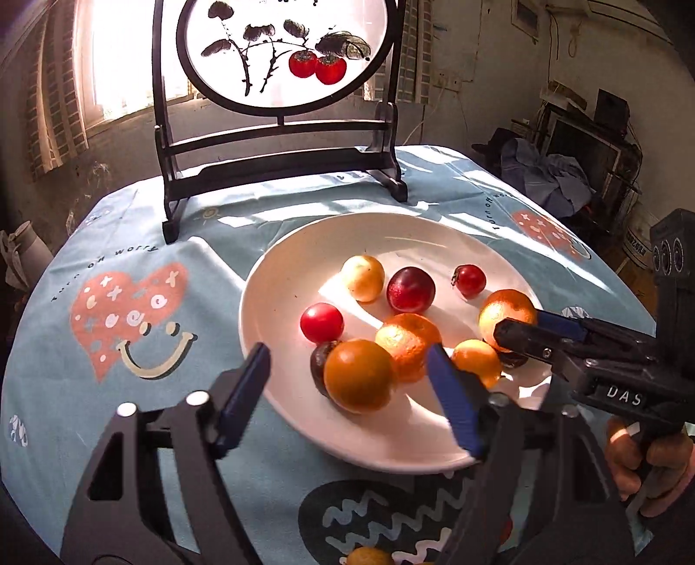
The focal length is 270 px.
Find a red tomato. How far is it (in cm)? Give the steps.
Position in the image: (322, 322)
Opposite edges: (300, 327), (342, 318)
Size in the image = √((342 - 300)² + (327 - 318)²) = 43 px
Actual size ≈ 3.0 cm
Depth = focal length · actual size / size in the image = 270 · 3.0 / 43 = 18.8 cm
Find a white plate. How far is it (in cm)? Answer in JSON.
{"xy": [408, 436], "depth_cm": 14.1}
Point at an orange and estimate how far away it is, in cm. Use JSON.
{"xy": [406, 336], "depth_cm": 15.6}
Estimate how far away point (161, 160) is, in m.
0.264
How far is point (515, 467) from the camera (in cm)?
4.2
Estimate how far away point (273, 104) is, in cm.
30.3
